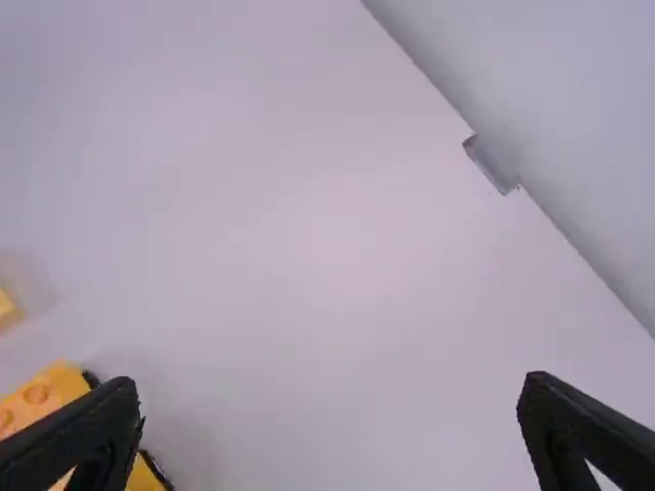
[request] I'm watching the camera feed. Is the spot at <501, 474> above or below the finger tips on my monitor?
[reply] below
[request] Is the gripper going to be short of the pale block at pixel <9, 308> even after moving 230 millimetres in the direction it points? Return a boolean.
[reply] false
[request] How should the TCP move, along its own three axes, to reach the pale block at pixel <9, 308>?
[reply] left 158 millimetres, down 38 millimetres and forward 92 millimetres
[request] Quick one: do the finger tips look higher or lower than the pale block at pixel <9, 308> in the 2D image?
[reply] lower
